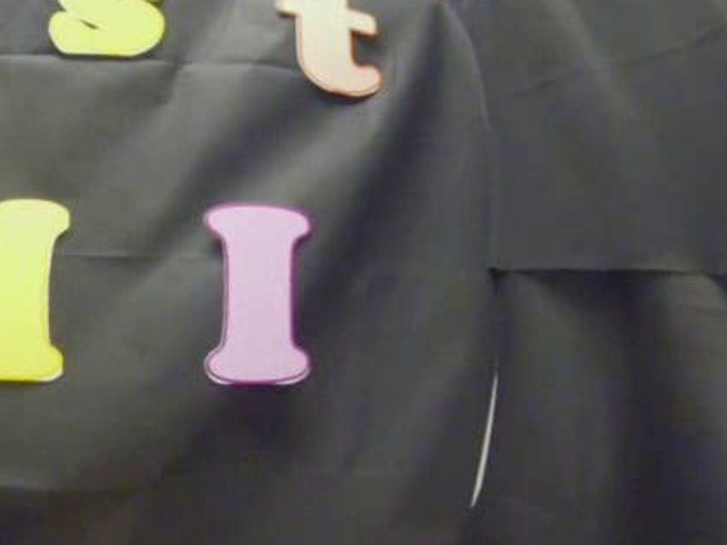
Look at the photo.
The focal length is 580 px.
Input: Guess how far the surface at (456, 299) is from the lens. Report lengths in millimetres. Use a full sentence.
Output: The surface at (456, 299) appears at a camera distance of 985 millimetres.
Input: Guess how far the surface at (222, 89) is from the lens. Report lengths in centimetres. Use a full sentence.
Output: The depth of the surface at (222, 89) is 86.2 centimetres.
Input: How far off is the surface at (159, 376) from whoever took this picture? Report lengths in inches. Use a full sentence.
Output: The z-distance from the camera to the surface at (159, 376) is 28.9 inches.
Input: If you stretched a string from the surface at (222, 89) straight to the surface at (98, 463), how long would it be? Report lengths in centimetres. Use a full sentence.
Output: The segment joining the surface at (222, 89) and the surface at (98, 463) has a length of 69.1 centimetres.
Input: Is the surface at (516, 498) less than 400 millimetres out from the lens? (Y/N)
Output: N
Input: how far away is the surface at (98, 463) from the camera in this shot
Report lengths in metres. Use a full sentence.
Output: From the lens, the surface at (98, 463) is about 0.673 metres away.
